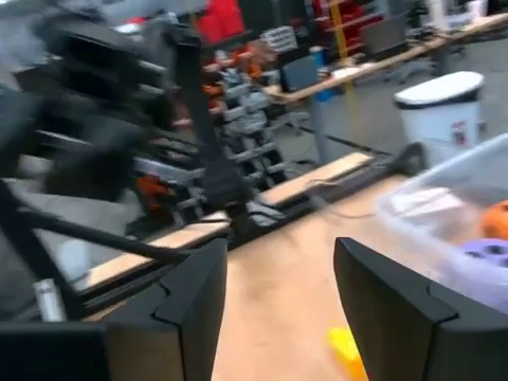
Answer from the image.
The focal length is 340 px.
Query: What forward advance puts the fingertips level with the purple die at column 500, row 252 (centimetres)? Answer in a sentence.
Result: In the gripper's forward direction, the gap from the tips to the purple die at column 500, row 252 measures 23.2 centimetres.
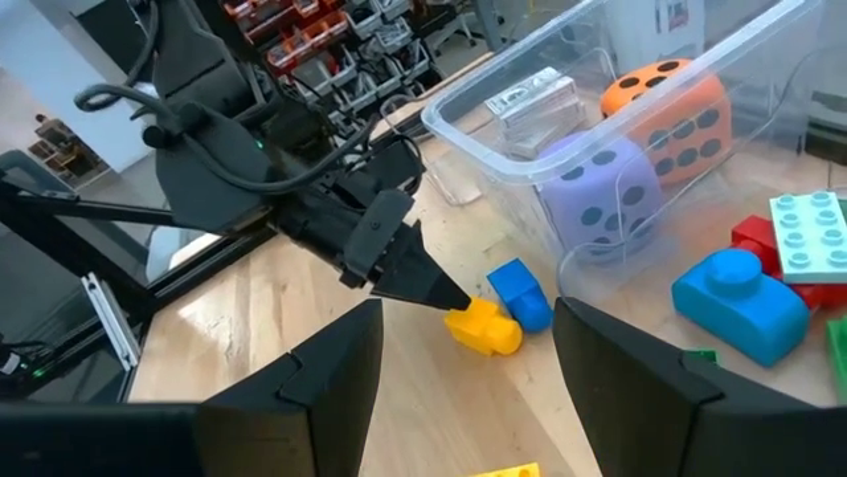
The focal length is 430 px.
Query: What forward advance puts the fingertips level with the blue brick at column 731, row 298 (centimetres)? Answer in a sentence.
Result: In the gripper's forward direction, the gap from the tips to the blue brick at column 731, row 298 measures 12.1 centimetres.
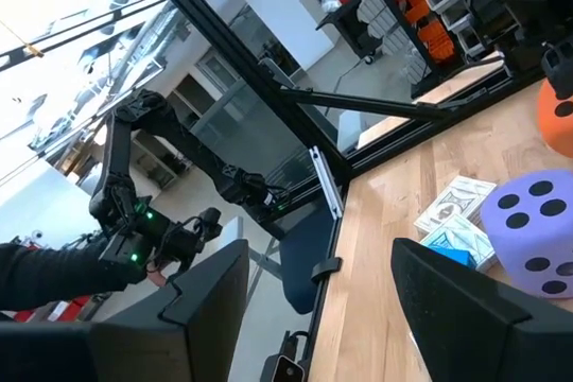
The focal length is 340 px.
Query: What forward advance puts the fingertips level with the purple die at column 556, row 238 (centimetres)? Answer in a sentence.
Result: In the gripper's forward direction, the gap from the tips to the purple die at column 556, row 238 measures 12.9 centimetres.
